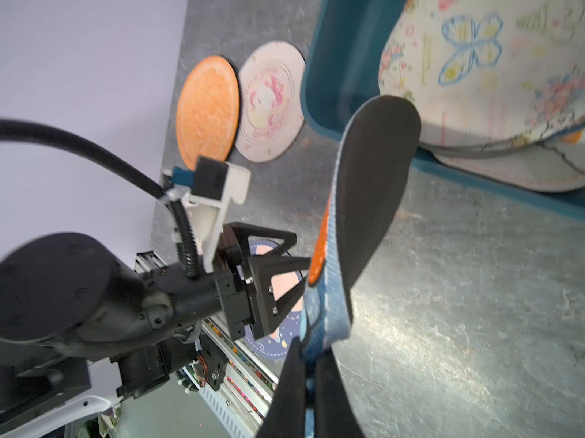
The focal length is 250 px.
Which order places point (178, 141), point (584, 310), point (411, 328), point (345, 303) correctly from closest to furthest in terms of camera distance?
point (345, 303)
point (584, 310)
point (411, 328)
point (178, 141)

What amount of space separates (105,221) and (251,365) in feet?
1.566

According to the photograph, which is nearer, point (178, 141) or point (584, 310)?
point (584, 310)

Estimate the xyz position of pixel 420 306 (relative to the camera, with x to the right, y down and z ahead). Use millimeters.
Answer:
(140, 89, 263)

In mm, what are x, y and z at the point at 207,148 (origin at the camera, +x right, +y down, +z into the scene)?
(-164, -129, 485)

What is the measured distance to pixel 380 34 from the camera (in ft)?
0.918

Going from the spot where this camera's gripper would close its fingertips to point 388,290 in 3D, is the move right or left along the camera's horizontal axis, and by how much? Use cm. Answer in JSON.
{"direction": "right", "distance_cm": 10.7}

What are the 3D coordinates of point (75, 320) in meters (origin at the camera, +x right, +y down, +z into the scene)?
(-0.117, 0.051, 0.140)

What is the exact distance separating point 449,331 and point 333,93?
28.0 centimetres

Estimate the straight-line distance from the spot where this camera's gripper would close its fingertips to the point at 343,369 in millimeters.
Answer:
269

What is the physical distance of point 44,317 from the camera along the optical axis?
13.7 cm

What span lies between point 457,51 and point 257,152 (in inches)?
11.27

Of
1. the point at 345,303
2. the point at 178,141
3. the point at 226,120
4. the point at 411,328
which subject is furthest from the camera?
the point at 178,141

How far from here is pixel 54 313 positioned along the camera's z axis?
0.139 meters

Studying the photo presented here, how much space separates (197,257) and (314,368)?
0.503 feet

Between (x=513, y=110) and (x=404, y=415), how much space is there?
0.309 m

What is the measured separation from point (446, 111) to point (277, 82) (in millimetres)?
253

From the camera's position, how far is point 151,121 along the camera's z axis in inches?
23.26

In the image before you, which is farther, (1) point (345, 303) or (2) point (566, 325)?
(2) point (566, 325)

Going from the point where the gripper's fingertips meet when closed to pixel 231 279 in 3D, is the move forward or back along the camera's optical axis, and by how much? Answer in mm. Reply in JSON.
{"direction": "forward", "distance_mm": 106}

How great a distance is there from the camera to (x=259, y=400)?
421 mm

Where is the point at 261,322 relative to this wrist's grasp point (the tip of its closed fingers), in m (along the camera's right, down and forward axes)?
(-0.030, 0.031, 0.110)

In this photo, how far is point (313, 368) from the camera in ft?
0.271

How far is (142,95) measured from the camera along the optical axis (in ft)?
1.848

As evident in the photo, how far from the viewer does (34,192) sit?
512mm

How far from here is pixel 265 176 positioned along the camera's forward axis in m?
0.400

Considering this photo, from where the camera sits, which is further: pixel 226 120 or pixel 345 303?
pixel 226 120
